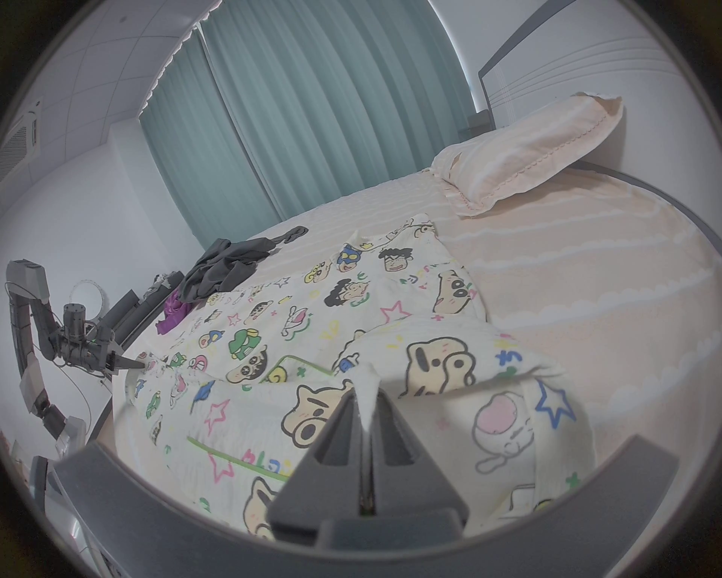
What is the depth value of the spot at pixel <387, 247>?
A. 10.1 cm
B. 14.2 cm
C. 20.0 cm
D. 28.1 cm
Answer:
D
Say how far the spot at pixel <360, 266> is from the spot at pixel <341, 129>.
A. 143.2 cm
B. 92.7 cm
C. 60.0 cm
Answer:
A
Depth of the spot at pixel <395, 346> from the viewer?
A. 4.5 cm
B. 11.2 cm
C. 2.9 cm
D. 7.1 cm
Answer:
B
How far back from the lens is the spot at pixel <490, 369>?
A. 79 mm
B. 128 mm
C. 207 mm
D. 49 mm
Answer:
A
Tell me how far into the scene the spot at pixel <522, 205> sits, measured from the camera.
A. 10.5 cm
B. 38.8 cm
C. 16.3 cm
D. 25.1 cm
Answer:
D
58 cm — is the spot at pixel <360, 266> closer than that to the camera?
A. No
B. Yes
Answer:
B
